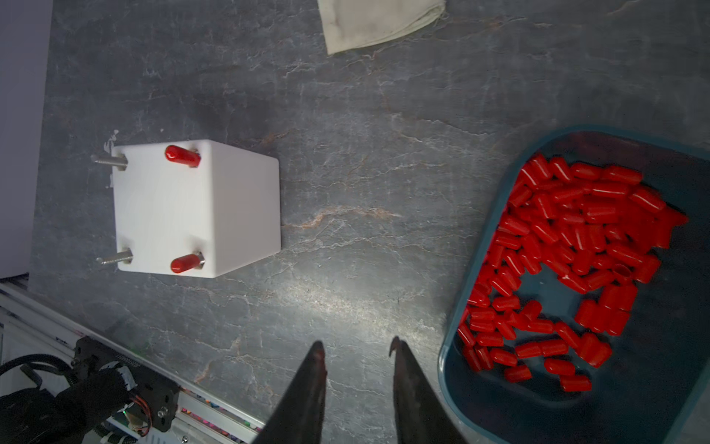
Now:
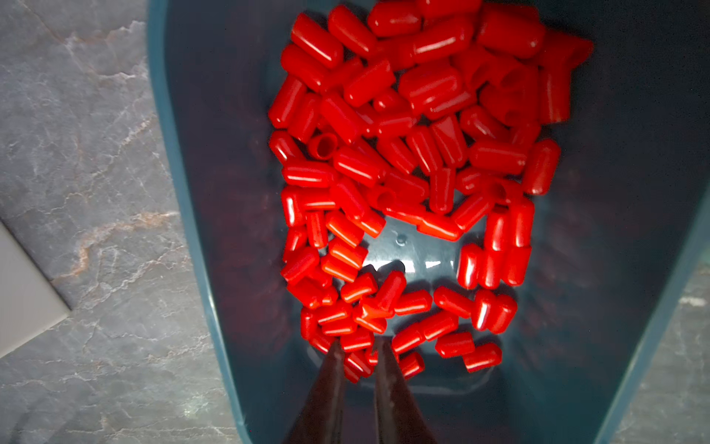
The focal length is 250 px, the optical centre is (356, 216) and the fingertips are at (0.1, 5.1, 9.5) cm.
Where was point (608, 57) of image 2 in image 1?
[696, 227]
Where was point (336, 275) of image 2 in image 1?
[498, 289]
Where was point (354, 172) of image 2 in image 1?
[543, 233]
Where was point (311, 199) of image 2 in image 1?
[502, 238]
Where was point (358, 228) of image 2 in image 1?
[524, 265]
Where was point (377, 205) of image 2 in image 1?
[548, 255]
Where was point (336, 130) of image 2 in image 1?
[542, 209]
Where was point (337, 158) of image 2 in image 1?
[535, 223]
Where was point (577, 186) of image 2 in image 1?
[666, 285]
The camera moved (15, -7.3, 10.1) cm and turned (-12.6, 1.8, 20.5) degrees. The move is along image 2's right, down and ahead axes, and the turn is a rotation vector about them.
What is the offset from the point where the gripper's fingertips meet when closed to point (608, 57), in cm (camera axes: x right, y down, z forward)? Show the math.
Match in image 1: (696, 227)
Lens distortion: small
Corrected for the turn = (696, 227) rotated by (12.6, -1.8, -20.5) degrees = (669, 51)
Parallax in x = 669 - 608 = 61 px
Pixels from centre = 669 - 356 = 313 px
Depth = (focal length * move right - pixels from centre * move ahead) / parallax = (250 * 15 - 313 * 10.1) / 61 = (3750 - 3161.3) / 61 = 588.7 / 61 = 9.7 cm
Right of the camera ≈ 9.8 cm
Down from the camera ≈ -5.7 cm
From the fingertips = (right, down, depth) - fingertips = (9.8, -5.7, 9.7) - (0.1, 5.1, 9.5) = (9.7, -10.8, 0.2) cm
Between the fingers? no
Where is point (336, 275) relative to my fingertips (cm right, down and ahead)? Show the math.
Match in image 1: (498, 289)
Lens distortion: small
Corrected for the turn = (498, 289) rotated by (12.6, -1.8, -20.5) degrees = (492, 182)
Parallax in x = 492 - 336 = 156 px
Pixels from centre = 492 - 356 = 136 px
Depth = (focal length * move right - pixels from centre * move ahead) / parallax = (250 * 15 - 136 * 10.1) / 156 = (3750 - 1373.6) / 156 = 2376.4 / 156 = 15.2 cm
Right of the camera ≈ -1.2 cm
Down from the camera ≈ 3.4 cm
From the fingertips = (right, down, depth) - fingertips = (-1.2, 3.4, 15.2) - (0.1, 5.1, 9.5) = (-1.3, -1.7, 5.7) cm
Between the fingers? no
